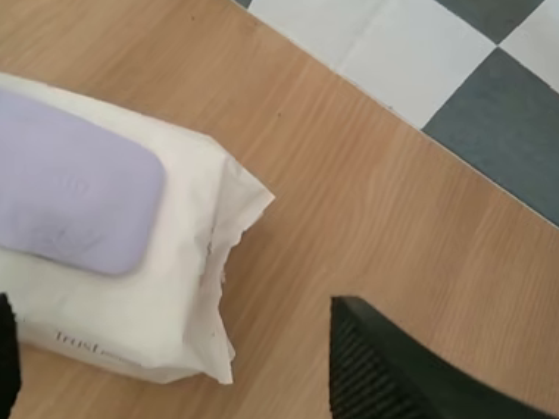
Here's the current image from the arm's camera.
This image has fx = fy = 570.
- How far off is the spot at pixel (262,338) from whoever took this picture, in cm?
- 32.5 centimeters
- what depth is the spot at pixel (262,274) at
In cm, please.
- 33.9 centimeters
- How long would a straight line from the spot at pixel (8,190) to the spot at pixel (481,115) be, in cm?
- 31.1 centimeters
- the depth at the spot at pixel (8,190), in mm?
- 229 millimeters
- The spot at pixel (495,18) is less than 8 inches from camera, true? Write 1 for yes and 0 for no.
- 0
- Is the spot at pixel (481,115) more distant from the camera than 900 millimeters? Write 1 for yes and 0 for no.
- 0
